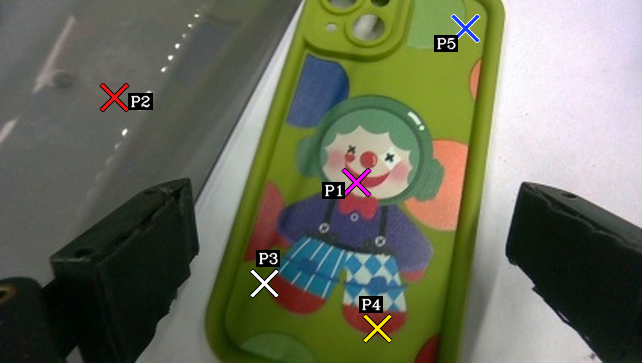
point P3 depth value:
10.3 cm
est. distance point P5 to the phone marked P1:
7.2 cm
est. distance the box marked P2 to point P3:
10.5 cm
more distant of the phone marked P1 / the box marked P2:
The box
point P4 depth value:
9.6 cm
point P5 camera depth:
12.1 cm
